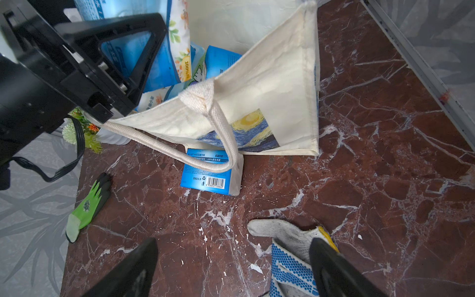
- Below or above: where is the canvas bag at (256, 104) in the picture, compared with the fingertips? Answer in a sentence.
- In the picture, the canvas bag at (256, 104) is above the fingertips.
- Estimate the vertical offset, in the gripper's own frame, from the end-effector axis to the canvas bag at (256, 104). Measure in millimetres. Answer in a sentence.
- The up/down move of the end effector in its own frame that lines it up with the canvas bag at (256, 104) is 43 millimetres up.
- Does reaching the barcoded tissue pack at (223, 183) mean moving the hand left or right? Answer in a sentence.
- Relative to the gripper, the barcoded tissue pack at (223, 183) is on the left.
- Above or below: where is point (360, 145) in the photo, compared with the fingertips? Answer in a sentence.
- In the photo, point (360, 145) is above the fingertips.
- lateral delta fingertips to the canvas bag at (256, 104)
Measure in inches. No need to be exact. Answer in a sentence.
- For the fingers to line up with the canvas bag at (256, 104), the hand should shift 1 inch to the right.
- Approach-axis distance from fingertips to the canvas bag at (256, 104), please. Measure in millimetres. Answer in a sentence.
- Counting only the direction the gripper points, the canvas bag at (256, 104) is ahead of the jaw tips by 141 millimetres.
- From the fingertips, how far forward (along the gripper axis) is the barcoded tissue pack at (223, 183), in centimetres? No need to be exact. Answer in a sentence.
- Looking down the gripper's axis, the fingertips are behind the barcoded tissue pack at (223, 183) by 22 centimetres.
